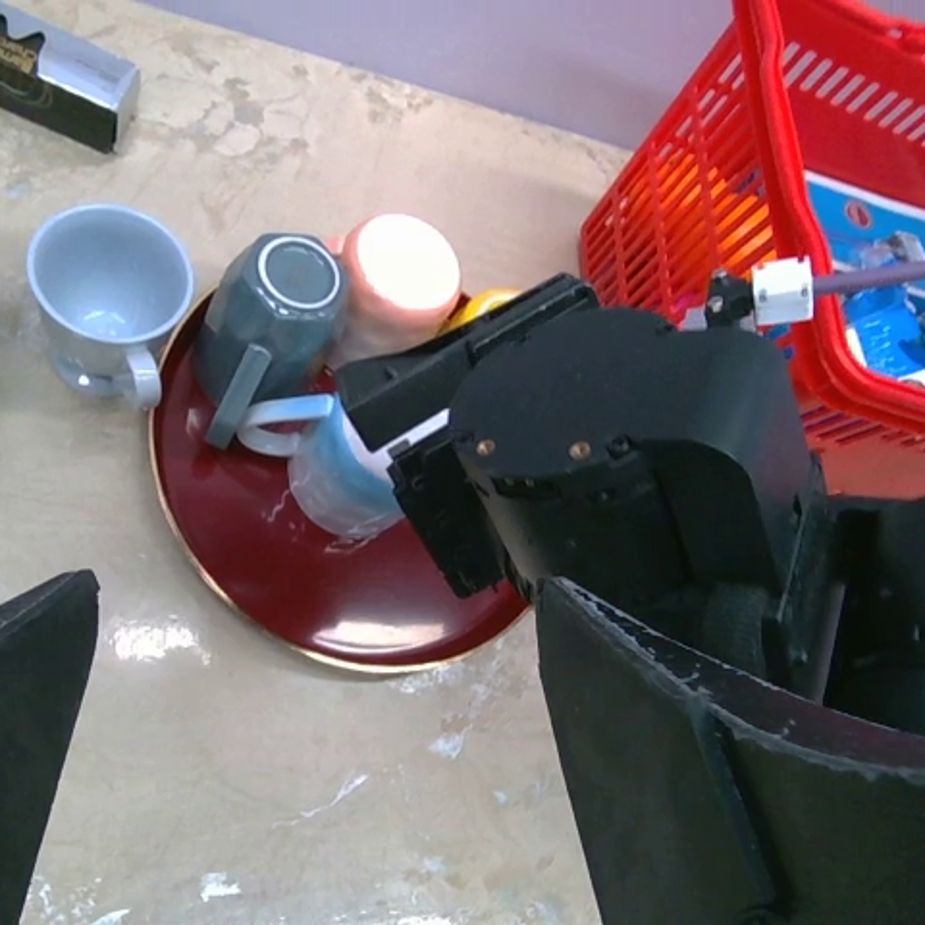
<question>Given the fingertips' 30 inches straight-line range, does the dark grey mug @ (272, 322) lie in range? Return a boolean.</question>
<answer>True</answer>
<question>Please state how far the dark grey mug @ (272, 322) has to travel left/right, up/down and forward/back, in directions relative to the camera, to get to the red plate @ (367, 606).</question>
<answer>Right: 2.1 inches, then down: 6.6 inches, then forward: 3.0 inches</answer>
